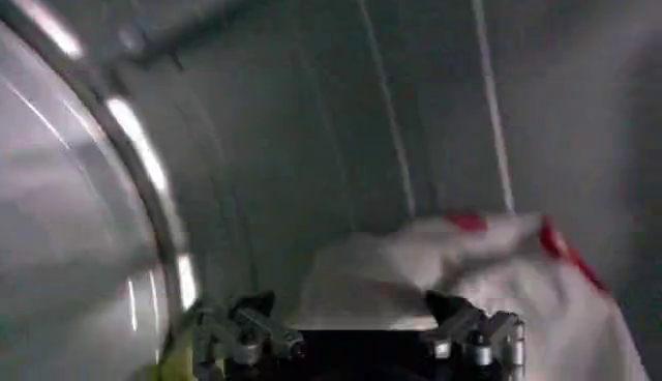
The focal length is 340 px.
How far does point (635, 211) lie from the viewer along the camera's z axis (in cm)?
26.8

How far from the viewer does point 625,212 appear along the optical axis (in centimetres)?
27.1

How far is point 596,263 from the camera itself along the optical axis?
0.889ft

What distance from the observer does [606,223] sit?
0.901ft

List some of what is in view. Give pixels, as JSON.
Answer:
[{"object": "clothes", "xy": [465, 280]}]

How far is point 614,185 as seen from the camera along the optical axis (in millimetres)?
278

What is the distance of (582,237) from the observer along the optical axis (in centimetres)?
28.0

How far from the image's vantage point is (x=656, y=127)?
10.79 inches

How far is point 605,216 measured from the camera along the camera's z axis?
276mm
